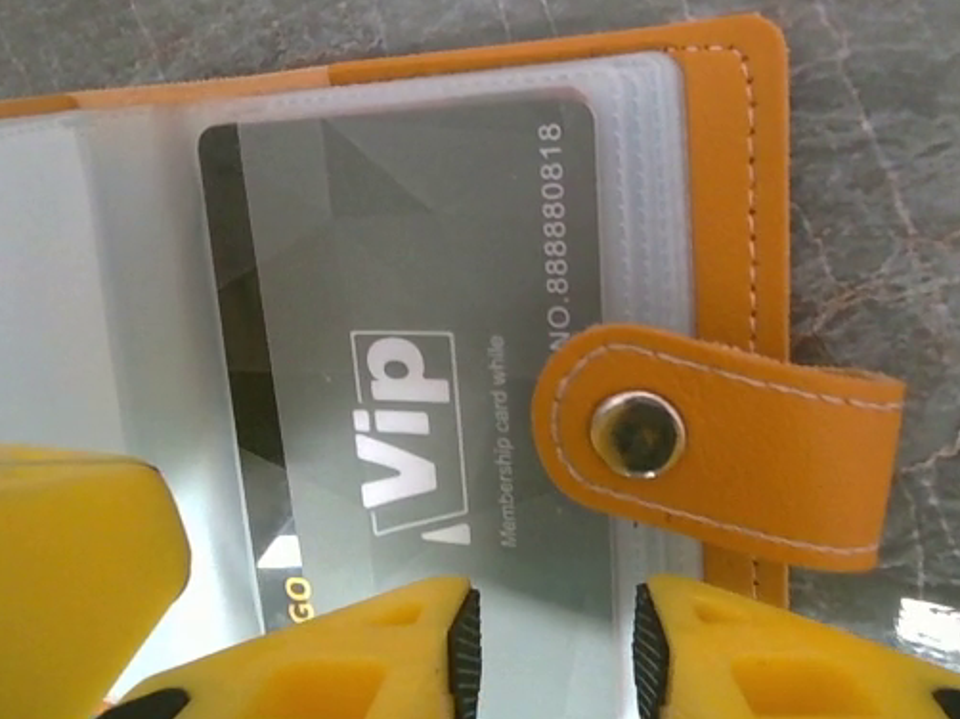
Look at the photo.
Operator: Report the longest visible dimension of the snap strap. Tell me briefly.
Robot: 4.0 centimetres.
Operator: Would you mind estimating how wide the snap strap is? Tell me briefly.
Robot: Just about 2.2 centimetres.
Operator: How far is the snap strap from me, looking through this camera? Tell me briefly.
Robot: The camera is 8.1 centimetres from the snap strap.
